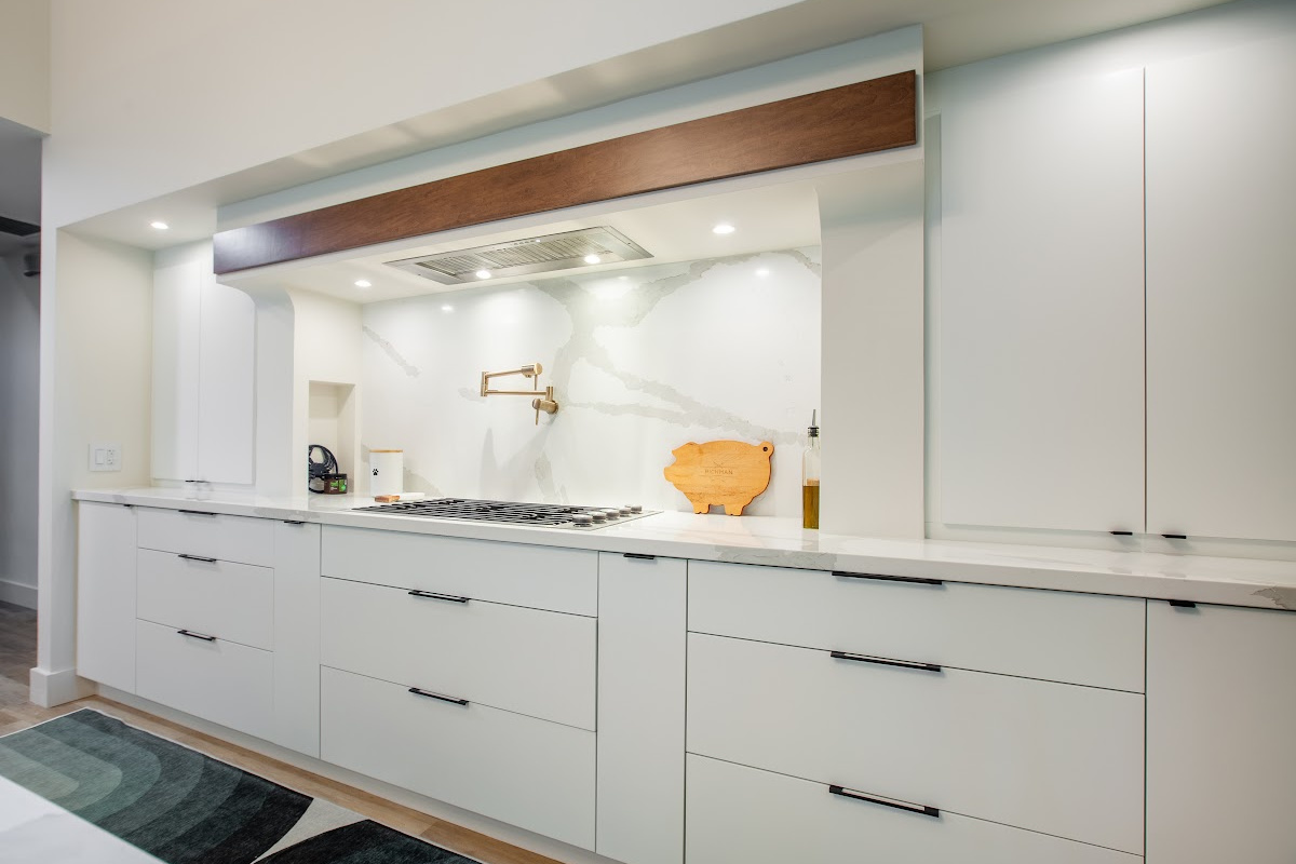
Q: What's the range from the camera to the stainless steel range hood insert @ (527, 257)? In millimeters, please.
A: about 2433mm
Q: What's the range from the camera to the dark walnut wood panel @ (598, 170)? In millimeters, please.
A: about 2002mm
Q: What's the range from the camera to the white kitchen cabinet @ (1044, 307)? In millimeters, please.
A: about 1752mm
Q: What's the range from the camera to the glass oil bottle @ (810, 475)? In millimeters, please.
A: about 2140mm
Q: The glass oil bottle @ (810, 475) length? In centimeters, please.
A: about 33.6cm
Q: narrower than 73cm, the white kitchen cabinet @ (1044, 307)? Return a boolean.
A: true
